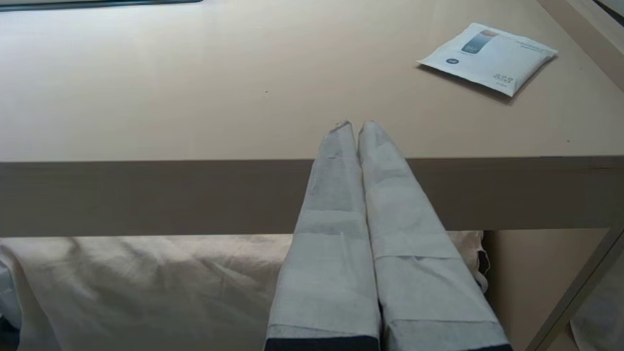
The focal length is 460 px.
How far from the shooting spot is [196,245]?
69.2 centimetres

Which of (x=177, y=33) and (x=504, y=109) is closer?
(x=504, y=109)

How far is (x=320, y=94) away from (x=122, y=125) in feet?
0.577

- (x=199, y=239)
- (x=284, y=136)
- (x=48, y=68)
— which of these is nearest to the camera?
(x=284, y=136)

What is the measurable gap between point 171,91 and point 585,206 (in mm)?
396

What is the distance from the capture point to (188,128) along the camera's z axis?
1.281ft

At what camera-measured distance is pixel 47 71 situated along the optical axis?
0.458m

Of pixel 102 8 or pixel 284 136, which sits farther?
pixel 102 8

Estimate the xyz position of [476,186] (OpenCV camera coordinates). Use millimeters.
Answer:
(139, 10, 386)

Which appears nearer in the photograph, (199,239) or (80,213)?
(80,213)

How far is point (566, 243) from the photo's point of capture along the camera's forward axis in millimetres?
528

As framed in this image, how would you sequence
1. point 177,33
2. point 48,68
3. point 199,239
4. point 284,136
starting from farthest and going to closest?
point 199,239, point 177,33, point 48,68, point 284,136

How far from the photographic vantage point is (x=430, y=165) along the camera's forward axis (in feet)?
1.207

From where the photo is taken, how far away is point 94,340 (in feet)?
2.376

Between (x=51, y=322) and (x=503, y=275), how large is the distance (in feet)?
2.268

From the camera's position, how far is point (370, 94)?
426 millimetres

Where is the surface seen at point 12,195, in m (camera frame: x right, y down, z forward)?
(-0.251, 0.016, 0.388)

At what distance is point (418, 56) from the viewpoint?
47.8 cm

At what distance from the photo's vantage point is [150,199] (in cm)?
39.3

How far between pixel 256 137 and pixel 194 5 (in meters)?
0.280

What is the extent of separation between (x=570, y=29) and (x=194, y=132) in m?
0.432

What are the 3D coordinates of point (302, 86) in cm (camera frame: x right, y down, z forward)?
(-0.9, -8.5, 43.6)

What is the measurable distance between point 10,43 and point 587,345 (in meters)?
0.934
